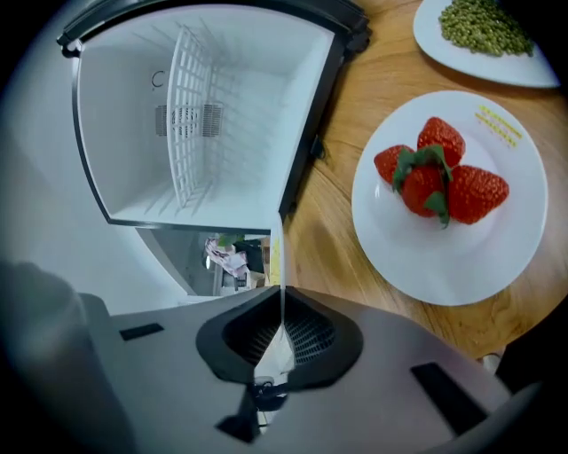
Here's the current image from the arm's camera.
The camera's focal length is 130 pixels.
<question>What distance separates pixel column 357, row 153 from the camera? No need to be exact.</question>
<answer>14 cm.</answer>
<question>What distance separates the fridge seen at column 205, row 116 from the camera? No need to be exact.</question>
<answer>27 cm.</answer>
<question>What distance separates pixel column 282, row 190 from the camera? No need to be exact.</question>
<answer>25 cm.</answer>
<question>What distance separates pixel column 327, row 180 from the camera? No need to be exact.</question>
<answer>20 cm.</answer>
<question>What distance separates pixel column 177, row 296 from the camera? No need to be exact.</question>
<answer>241 cm.</answer>
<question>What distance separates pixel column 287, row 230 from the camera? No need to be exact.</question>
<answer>36 cm.</answer>
